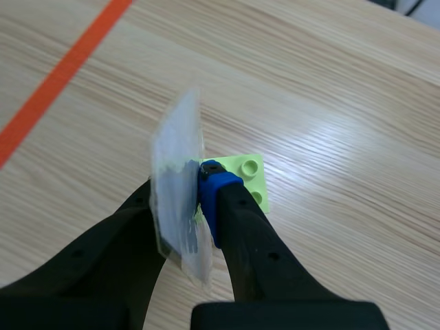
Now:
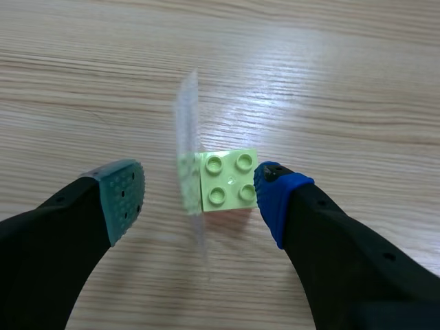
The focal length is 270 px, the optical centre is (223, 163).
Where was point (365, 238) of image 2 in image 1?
on the gripper
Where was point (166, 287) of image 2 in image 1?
out of view
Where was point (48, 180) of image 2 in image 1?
hidden
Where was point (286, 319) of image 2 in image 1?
out of view
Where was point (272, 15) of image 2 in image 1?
[422, 139]
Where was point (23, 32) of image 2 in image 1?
[223, 94]
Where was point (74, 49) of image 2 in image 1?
[259, 118]
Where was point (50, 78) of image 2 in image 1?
[235, 137]
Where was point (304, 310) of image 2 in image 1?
out of view
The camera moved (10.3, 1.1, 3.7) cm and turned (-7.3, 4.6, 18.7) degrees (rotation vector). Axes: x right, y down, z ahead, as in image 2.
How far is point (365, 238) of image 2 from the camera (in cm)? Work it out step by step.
In image 1: it moves with the camera, so can't triangulate
Estimated depth ≈ 7.4 cm
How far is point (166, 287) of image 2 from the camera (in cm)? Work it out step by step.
In image 1: out of view, so can't triangulate
Estimated depth ≈ 16.9 cm
